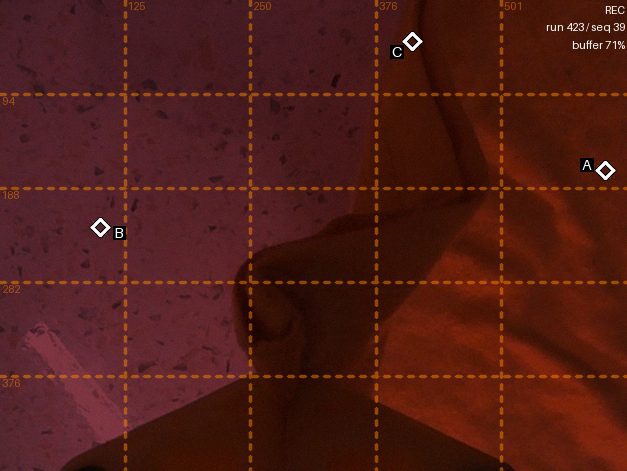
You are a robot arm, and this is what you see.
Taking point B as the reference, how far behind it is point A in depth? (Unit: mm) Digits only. 21
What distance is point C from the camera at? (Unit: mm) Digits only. 131
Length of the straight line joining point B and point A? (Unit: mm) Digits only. 130
